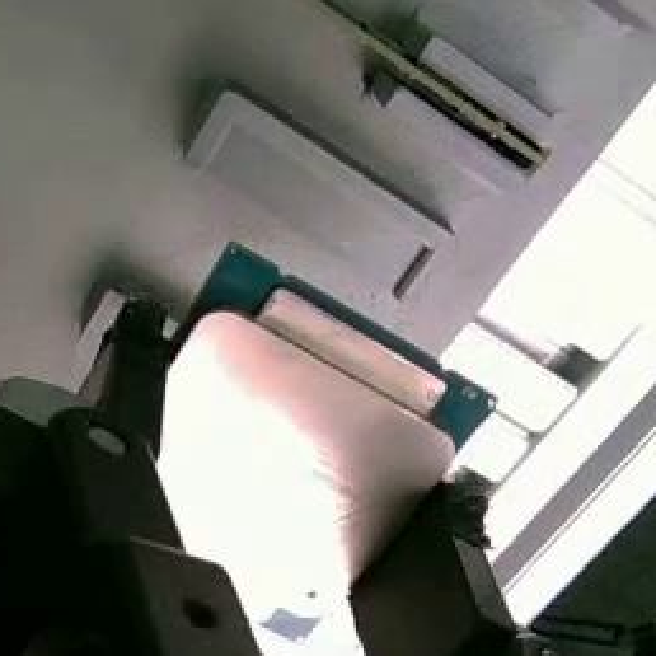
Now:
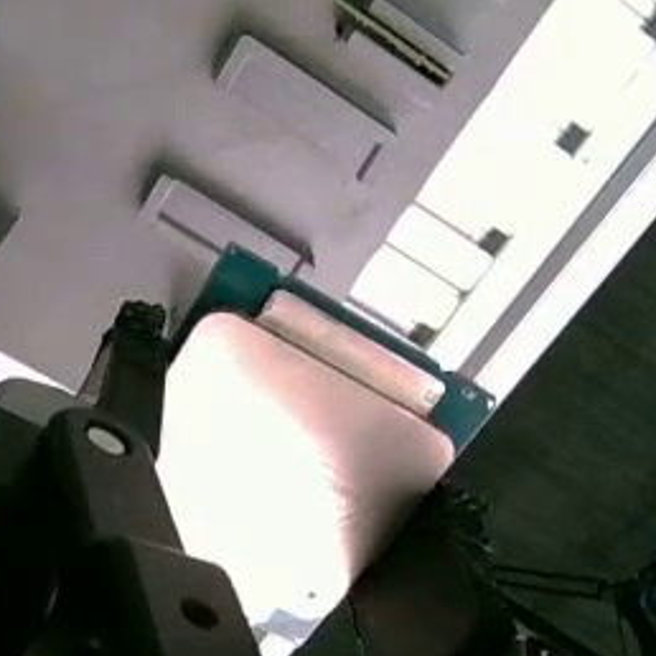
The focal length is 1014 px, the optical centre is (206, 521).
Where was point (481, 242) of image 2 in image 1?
[561, 369]
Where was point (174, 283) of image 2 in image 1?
hidden
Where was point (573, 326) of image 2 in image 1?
hidden
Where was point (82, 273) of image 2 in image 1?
hidden
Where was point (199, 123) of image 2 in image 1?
[162, 213]
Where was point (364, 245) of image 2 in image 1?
hidden
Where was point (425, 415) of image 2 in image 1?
moved
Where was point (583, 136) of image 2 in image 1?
out of view
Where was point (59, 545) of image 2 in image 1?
on the gripper
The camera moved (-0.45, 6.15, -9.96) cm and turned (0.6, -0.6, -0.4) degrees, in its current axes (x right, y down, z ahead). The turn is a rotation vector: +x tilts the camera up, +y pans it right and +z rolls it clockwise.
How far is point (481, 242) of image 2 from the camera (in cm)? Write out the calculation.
In image 1: (561, 369)
Lens distortion: small
With the camera's turn undone = (561, 369) rotated by (-0.6, 0.6, 0.4) degrees = (573, 382)
Shift in y = 382 - 242 = 140 px
Pixels from centre = 382 - 521 = -139 px
Depth = (focal length * move down - pixels from centre * move ahead) / shift = (1014 * 6.15 - (-139) * (-9.96)) / 140 = (6236.1 - 1384.44) / 140 = 4851.66 / 140 = 34.7 cm
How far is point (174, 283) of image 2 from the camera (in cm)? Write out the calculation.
In image 1: hidden, so can't triangulate
Depth by eye ≈ 34.7 cm
